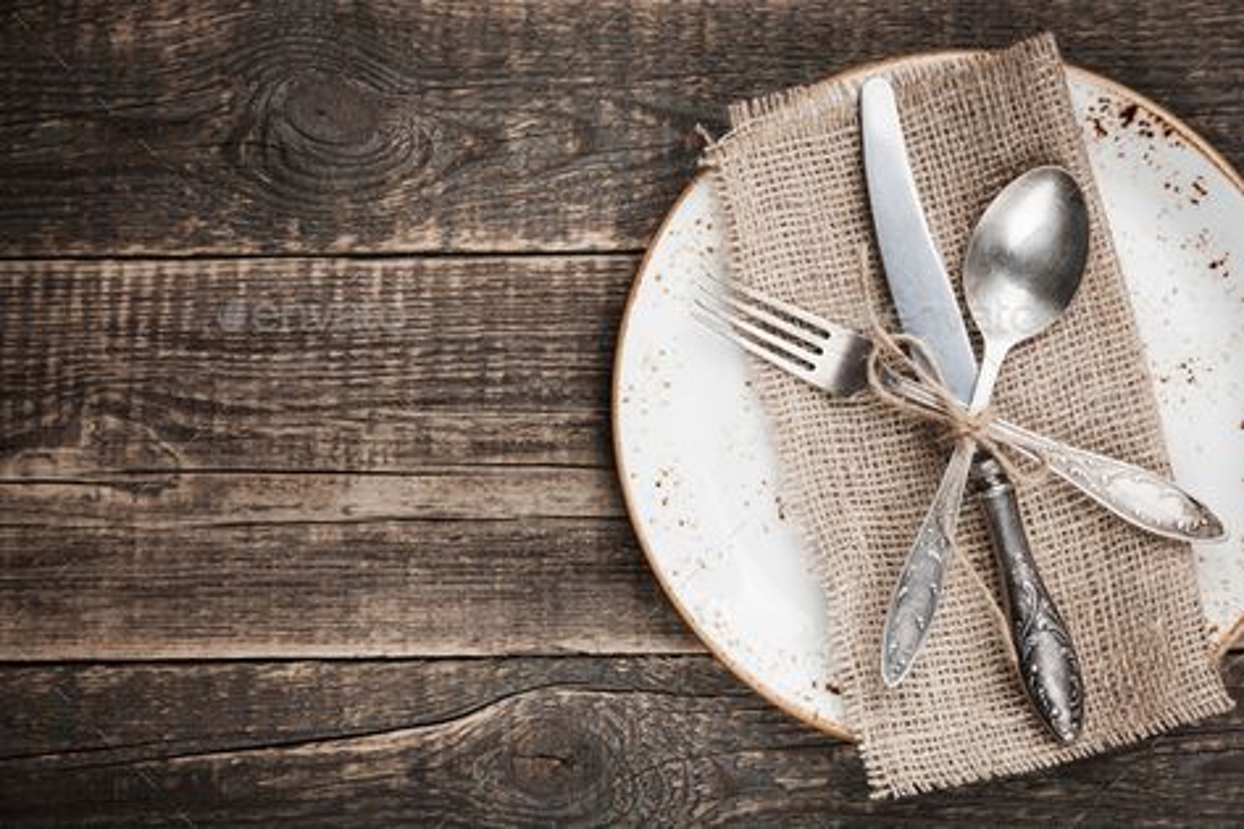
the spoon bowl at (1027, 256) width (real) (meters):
0.039
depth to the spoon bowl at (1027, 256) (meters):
0.709
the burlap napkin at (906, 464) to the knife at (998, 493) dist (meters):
0.037
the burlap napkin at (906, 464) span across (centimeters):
12.9
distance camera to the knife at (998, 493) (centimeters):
70.2
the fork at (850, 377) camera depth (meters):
0.716
